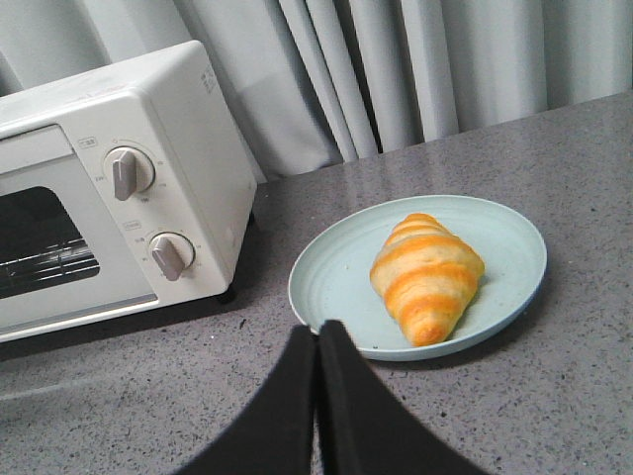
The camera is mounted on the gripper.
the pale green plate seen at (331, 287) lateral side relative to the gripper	Right.
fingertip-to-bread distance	9.0 inches.
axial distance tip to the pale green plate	10.9 inches.
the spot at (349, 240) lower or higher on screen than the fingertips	Higher.
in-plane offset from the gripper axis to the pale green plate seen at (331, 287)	0.5 inches right; 5.0 inches down.
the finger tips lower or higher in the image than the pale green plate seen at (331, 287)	Lower.
